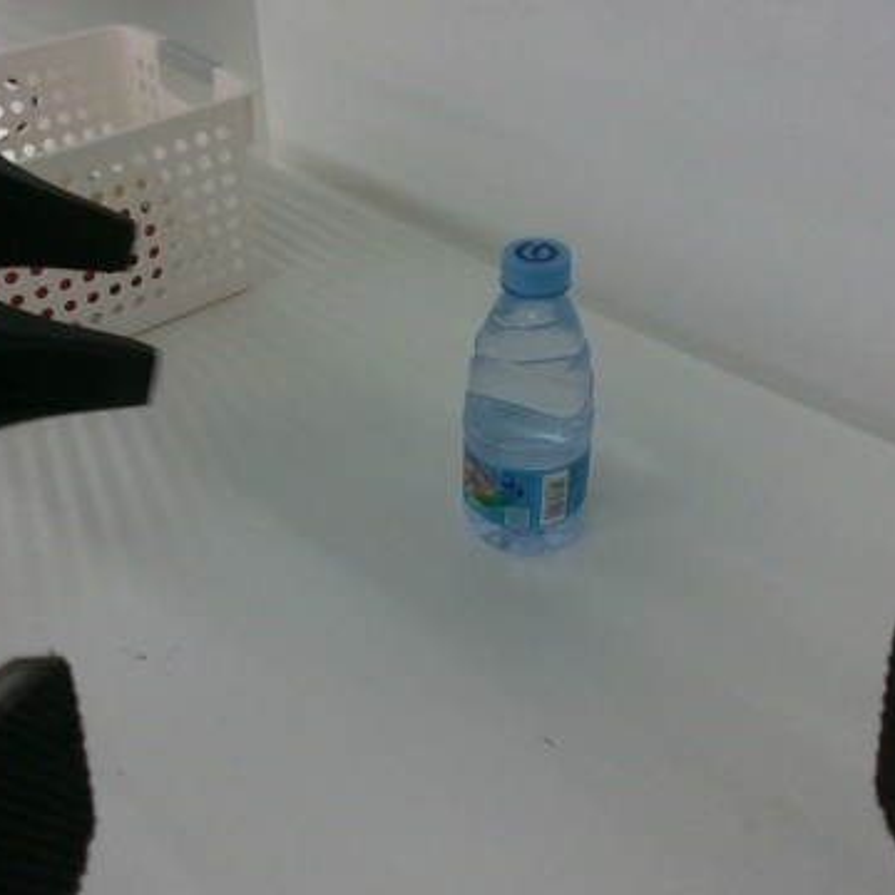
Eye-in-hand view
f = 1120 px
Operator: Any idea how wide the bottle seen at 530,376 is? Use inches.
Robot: 2.4
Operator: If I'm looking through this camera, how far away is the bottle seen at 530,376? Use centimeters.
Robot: 52.0
